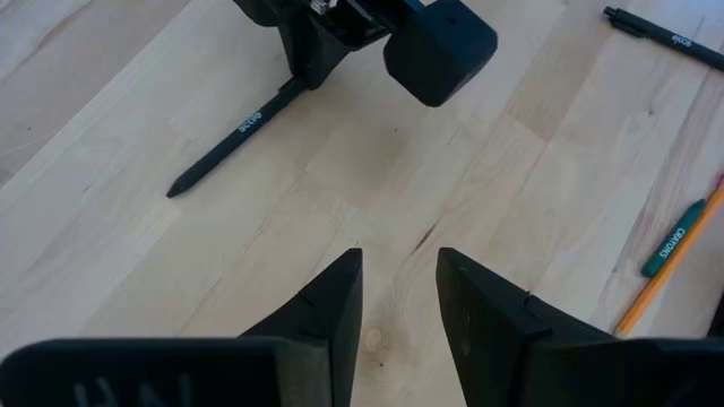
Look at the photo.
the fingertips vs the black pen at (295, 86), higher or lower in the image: lower
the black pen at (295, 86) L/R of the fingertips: left
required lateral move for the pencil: right
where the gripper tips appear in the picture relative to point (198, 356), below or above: above
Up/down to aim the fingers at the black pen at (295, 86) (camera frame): up
